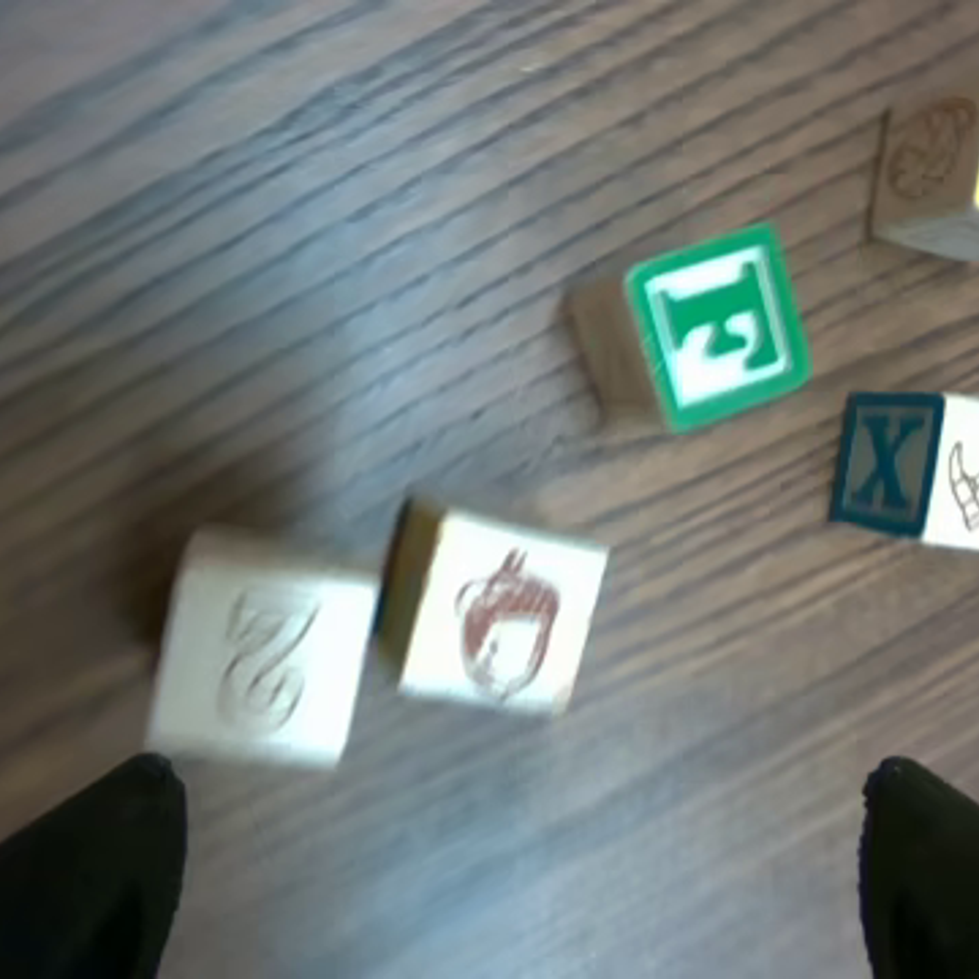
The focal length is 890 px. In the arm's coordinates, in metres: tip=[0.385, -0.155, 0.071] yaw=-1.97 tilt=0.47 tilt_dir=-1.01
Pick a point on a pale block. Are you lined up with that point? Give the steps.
Pale block: at (270, 607)
Spot straight below the gripper: (417, 674)
Error right in the image ~ -0.024 m
Error up in the image ~ 0.013 m
Image right, in the arm's axes = (cos(yaw), sin(yaw)) = (cos(-1.97), sin(-1.97)) = (-0.389, -0.921)
Image up, in the arm's axes = (-sin(yaw), cos(yaw)) = (0.921, -0.389)
Move = error right * image right + error up * image up = -0.024 * (-0.389, -0.921) + 0.013 * (0.921, -0.389) = (0.021, 0.017) m
Target = tip + move = (0.385, -0.155) + (0.021, 0.017) = (0.406, -0.138) m
Distance to move = sqrt(0.021**2 + 0.017**2) = 0.027 m
Lined up (within 0.02 m)? 0.027 >= 0.02, so no
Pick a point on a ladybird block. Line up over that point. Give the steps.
Ladybird block: at (493, 583)
Spot straight below the gripper: (417, 674)
Error right in the image ~ 0.012 m
Error up in the image ~ 0.015 m
Image right, in the arm's axes = (cos(yaw), sin(yaw)) = (cos(-1.97), sin(-1.97)) = (-0.389, -0.921)
Image up, in the arm's axes = (-sin(yaw), cos(yaw)) = (0.921, -0.389)
Move = error right * image right + error up * image up = 0.012 * (-0.389, -0.921) + 0.015 * (0.921, -0.389) = (0.009, -0.017) m
Target = tip + move = (0.385, -0.155) + (0.009, -0.017) = (0.394, -0.172) m
Distance to move = sqrt(0.009**2 + (-0.017)**2) = 0.019 m
Lined up to begin with (within 0.02 m)? 0.019 < 0.02, so yes
